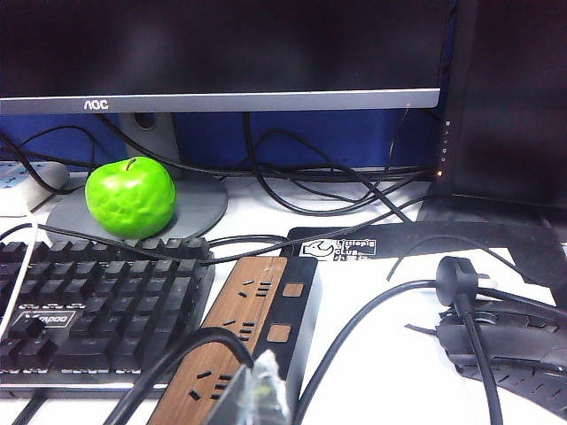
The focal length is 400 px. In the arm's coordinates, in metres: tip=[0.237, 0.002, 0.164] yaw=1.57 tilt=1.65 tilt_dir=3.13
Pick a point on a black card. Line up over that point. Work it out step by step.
Black card: at (341, 247)
Where the gripper would land: below the image
Gap right in the image ≈ 0.048 m
Gap up in the image ≈ 0.267 m
Image right, in the arm's axes = (cos(yaw), sin(yaw)) = (cos(1.57), sin(1.57)) = (0.001, 1.000)
Image up, in the arm's axes = (-sin(yaw), cos(yaw)) = (-1.000, 0.001)
Move = gap right × image right + gap up × image up = 0.048 × (0.001, 1.000) + 0.267 × (-1.000, 0.001) = (-0.267, 0.048) m
Goal = tip + move = (0.237, 0.002) + (-0.267, 0.048) = (-0.030, 0.050) m
Length of the move = √((-0.267)² + 0.048²) = 0.271 m
Lined up already (within 0.02 m)? 0.271 ≥ 0.02, so no
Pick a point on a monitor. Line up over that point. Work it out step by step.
Monitor: at (221, 100)
Where the gripper would land: below the image
Gap right in the image ≈ -0.056 m
Gap up in the image ≈ 0.298 m
Image right, in the arm's axes = (cos(yaw), sin(yaw)) = (cos(1.57), sin(1.57)) = (0.001, 1.000)
Image up, in the arm's axes = (-sin(yaw), cos(yaw)) = (-1.000, 0.001)
Move = gap right × image right + gap up × image up = -0.056 × (0.001, 1.000) + 0.298 × (-1.000, 0.001) = (-0.298, -0.056) m
Goal = tip + move = (0.237, 0.002) + (-0.298, -0.056) = (-0.061, -0.054) m
Length of the move = √((-0.298)² + (-0.056)²) = 0.303 m
Lined up already (within 0.02 m)? 0.303 ≥ 0.02, so no
